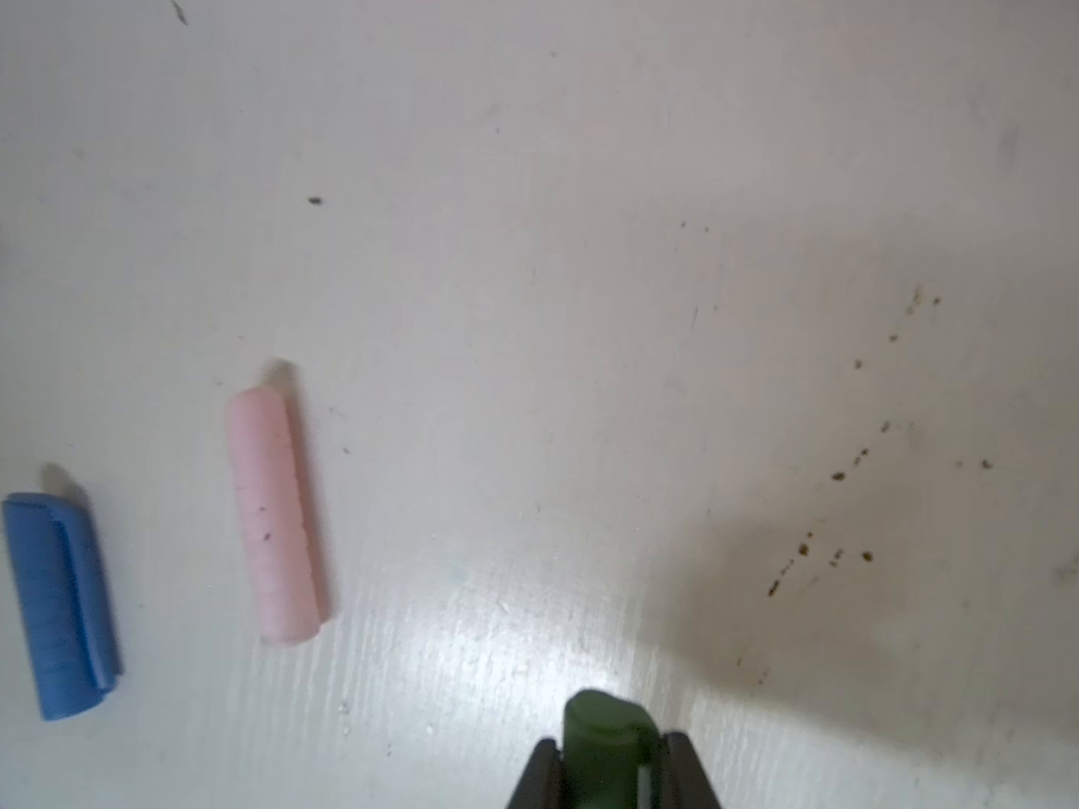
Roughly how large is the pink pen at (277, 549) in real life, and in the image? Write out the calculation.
Real size ≈ 5.7 cm
Endpoints: (252, 388), (292, 644)
Size in the image = √((292 − 252)² + (644 − 388)²) = 259 px
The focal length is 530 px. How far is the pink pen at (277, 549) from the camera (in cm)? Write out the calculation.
Distance = focal length × real size ÷ size in the image = 530 × 5.7 ÷ 259 = 11.7 cm
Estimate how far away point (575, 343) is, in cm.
11.6
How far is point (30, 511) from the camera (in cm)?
13.8
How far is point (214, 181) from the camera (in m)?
0.13
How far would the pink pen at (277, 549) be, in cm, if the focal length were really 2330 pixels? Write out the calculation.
Distance = focal length × real size ÷ size in the image = 2330 × 5.7 ÷ 259 = 51.3 cm
